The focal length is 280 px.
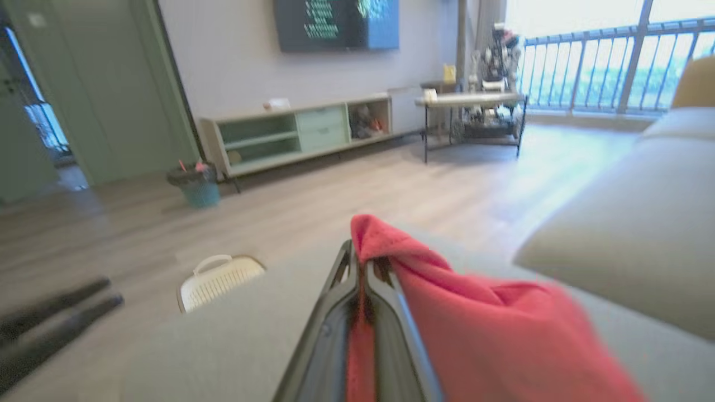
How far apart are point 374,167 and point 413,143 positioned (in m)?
0.71

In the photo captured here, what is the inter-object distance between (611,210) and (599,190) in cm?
12.5

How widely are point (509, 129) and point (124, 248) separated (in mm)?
2574

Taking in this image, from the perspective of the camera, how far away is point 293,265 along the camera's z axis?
433 mm

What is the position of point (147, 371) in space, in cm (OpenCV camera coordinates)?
(-22.6, 18.3, 28.3)

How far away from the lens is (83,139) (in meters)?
2.00

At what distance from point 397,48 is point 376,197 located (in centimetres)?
157.7

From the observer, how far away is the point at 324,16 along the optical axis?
1.92m

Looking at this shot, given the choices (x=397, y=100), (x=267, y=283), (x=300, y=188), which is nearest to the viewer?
(x=267, y=283)

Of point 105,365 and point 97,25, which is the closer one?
point 105,365

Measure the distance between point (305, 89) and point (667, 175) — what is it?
1996mm

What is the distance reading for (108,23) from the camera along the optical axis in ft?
6.04

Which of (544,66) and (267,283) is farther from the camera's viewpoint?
(544,66)

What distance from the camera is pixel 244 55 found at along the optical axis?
1.80 m

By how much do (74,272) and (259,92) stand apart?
142.3cm

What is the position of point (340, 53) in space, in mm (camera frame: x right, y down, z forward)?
(-144, -1139, 2130)

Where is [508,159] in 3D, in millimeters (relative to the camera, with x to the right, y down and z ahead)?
(979, -266, 1816)

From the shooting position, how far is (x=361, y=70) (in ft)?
7.42

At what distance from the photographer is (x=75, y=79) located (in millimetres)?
1845

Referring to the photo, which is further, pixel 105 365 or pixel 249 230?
pixel 249 230

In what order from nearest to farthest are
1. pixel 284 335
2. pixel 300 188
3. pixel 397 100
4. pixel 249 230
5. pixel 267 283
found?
pixel 284 335 → pixel 267 283 → pixel 249 230 → pixel 300 188 → pixel 397 100

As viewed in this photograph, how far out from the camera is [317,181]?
1838 mm

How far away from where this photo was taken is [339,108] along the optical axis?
2.00 m
